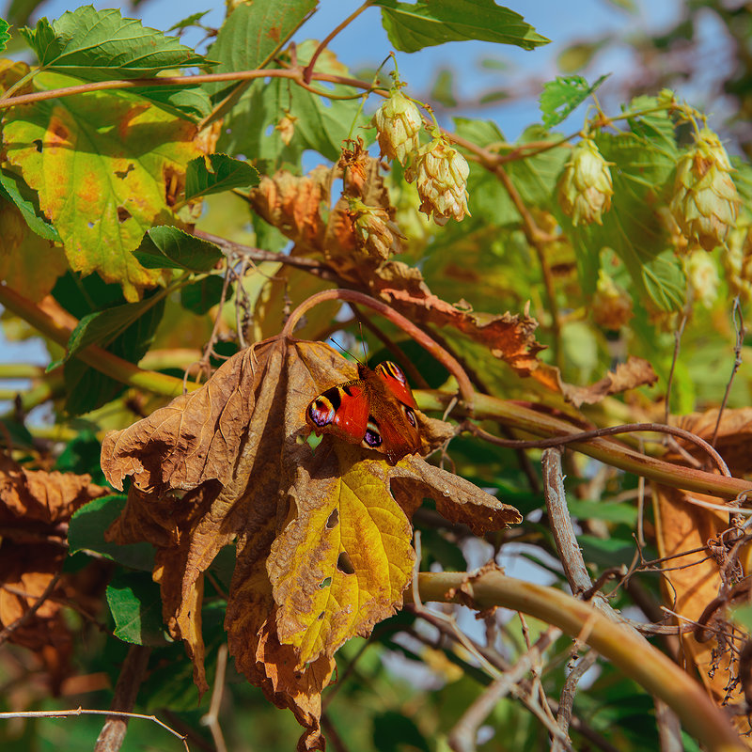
| width across the yellowing maple-like leaf located at (276,517) (centimeters) | 10.5 |
| Euclidean the dried hop cone located at (705,193)–the yellowing maple-like leaf located at (276,517) (centimeters) | 20.3 |
| the dried hop cone located at (705,193) tip-to-tip length (centimeters) | 4.7 |
| point-to-point distance the brown twig located at (600,433)–the twining stem located at (395,320) (centimeters) | 8.7 |
| the brown twig located at (600,433) range from camera (centimeters) | 39.2 |
| the dried hop cone located at (705,193) span across (centimeters) | 2.4 |
